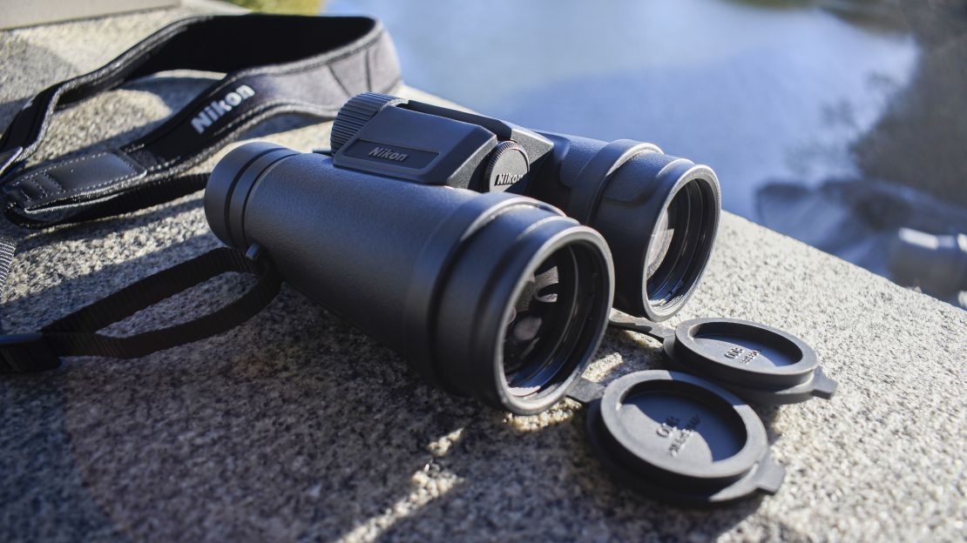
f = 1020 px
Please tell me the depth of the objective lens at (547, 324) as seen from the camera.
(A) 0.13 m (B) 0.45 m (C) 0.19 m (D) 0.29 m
(D)
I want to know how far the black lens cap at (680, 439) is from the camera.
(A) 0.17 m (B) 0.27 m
(B)
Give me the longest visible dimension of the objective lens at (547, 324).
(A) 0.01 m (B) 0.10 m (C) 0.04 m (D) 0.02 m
(C)
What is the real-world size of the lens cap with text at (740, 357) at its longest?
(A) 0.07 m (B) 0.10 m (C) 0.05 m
(A)
